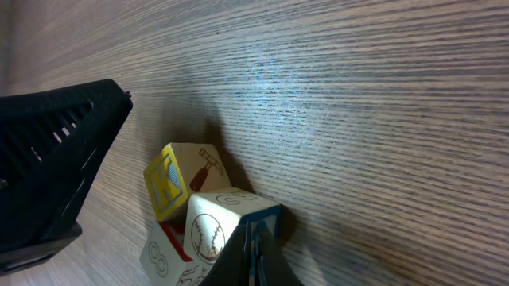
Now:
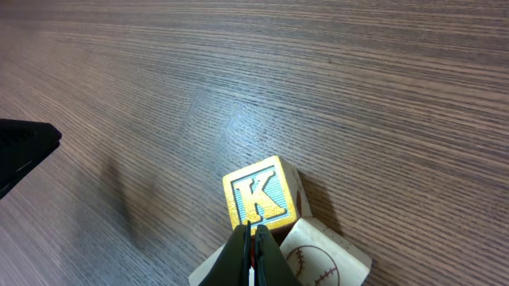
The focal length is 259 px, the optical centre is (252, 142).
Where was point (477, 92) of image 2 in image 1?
[335, 16]
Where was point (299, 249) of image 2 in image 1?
[195, 220]
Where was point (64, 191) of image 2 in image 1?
[84, 212]
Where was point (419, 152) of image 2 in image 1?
[299, 97]
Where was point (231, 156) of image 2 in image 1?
hidden
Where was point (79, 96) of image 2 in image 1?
hidden
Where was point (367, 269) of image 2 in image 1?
[238, 224]
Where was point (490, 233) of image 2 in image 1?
[365, 159]
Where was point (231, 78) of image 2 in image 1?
[157, 78]
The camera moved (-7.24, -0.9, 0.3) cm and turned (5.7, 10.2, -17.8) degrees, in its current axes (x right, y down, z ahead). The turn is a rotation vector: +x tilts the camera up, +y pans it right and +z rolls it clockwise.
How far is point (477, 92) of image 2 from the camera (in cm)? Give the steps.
In image 1: (335, 16)
Lens distortion: small
Without the rotation = (335, 16) rotated by (-5.7, -10.2, 17.8) degrees = (312, 73)
Shift in x = 312 - 477 = -165 px
Pixels from centre = 312 - 252 = 60 px
Depth = (focal length * move right - pixels from centre * move ahead) / shift = (259 * (-7.24) - 60 * 0.3) / (-165) = (-1875.16 - 18) / (-165) = -1893.16 / (-165) = 11.5 cm
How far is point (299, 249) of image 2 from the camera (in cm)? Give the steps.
In image 1: (195, 220)
Lens distortion: small
Without the rotation = (195, 220) rotated by (-5.7, -10.2, 17.8) degrees = (114, 224)
Shift in x = 114 - 299 = -185 px
Pixels from centre = 114 - 252 = -138 px
Depth = (focal length * move right - pixels from centre * move ahead) / shift = (259 * (-7.24) - (-138) * 0.3) / (-185) = (-1875.16 - (-41.4)) / (-185) = -1833.76 / (-185) = 9.9 cm
